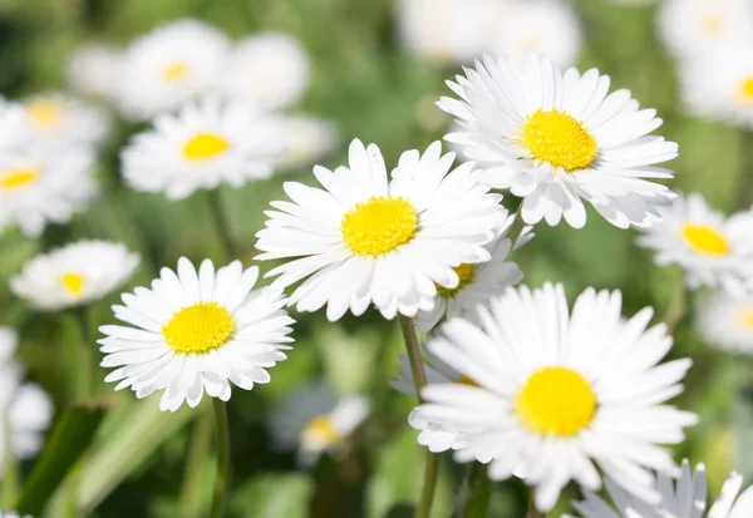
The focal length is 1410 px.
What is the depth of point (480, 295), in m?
0.143
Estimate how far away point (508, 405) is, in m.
0.128
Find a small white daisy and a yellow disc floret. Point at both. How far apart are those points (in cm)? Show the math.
Small white daisy: pixel (560, 391), depth ≈ 12.9 cm
Yellow disc floret: pixel (556, 401), depth ≈ 12.8 cm
Gap in the image plane ≈ 0.1 cm
Depth gap = 12.9 − 12.8 = 0.1 cm
Straight-line distance = √(gap in the image plane² + depth gap²) = √(0.1² + 0.1²) = 0.1 cm
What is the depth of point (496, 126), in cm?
14.4
